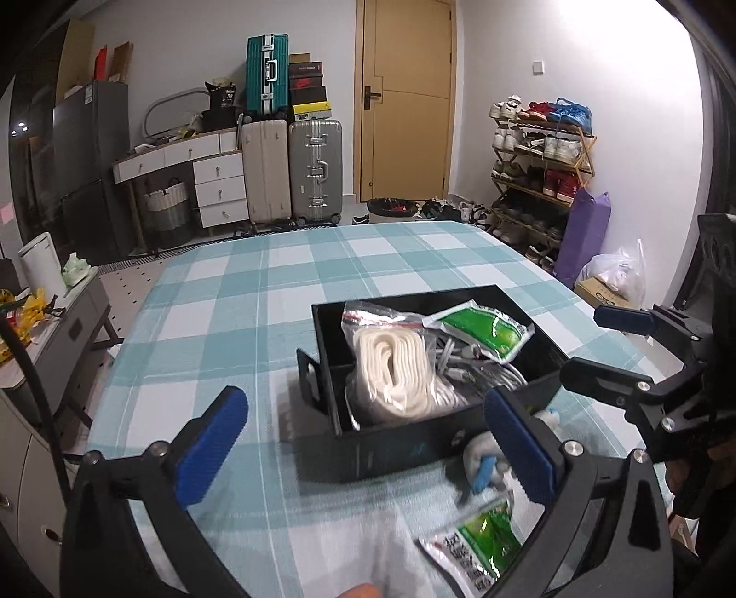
Give a pixel on a grey suitcase, and its distance along the optical axis in metres. Return JSON.
Answer: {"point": [317, 169], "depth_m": 1.62}
depth of the surface at column 273, row 162
Give it in metres. Return JSON.
Answer: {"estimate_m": 1.54}
